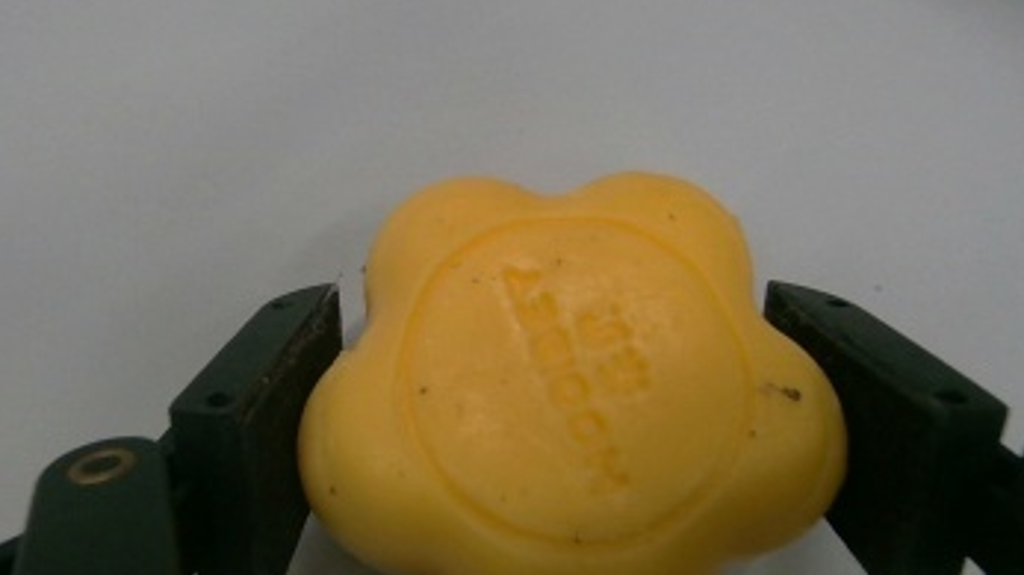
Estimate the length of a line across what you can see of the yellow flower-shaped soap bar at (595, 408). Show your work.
Actual span ~ 5.8 cm
Opposite edges: (308, 408), (836, 408)
Apparent span = 836 - 308 = 528 px
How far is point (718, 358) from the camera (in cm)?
6.6
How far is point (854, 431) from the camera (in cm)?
7.6
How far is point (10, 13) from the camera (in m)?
0.13
